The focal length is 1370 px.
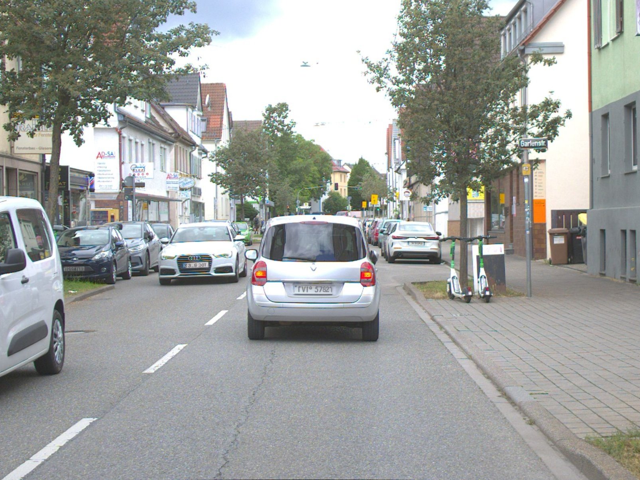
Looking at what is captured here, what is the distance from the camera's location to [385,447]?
948 cm

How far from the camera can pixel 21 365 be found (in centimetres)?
1178

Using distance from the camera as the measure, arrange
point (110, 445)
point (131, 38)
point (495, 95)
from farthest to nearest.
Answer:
1. point (131, 38)
2. point (495, 95)
3. point (110, 445)

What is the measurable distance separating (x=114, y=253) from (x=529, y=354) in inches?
762

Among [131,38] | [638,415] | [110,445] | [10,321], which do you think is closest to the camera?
[110,445]

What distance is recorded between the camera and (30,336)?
12038 mm

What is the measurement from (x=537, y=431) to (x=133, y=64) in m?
18.7

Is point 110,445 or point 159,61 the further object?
point 159,61

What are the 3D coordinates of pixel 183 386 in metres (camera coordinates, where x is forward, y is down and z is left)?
(12.53, 1.33, 1.26)

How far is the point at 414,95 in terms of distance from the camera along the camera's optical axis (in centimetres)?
2791

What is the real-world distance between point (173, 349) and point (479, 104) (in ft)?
41.5

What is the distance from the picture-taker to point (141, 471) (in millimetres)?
8352

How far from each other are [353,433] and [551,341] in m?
7.60

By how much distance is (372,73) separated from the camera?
2862 centimetres

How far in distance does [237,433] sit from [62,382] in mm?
3771

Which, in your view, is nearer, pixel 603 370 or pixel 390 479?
pixel 390 479

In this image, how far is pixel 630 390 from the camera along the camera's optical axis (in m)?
12.1

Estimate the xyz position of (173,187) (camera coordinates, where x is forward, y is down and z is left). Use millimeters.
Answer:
(73064, -2768, 7810)

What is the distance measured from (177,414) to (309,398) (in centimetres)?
145

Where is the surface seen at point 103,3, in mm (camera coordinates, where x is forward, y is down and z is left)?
(27233, -4688, 4318)

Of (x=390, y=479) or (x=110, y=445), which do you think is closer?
(x=390, y=479)

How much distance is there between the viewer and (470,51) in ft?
90.9

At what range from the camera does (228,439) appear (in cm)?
963
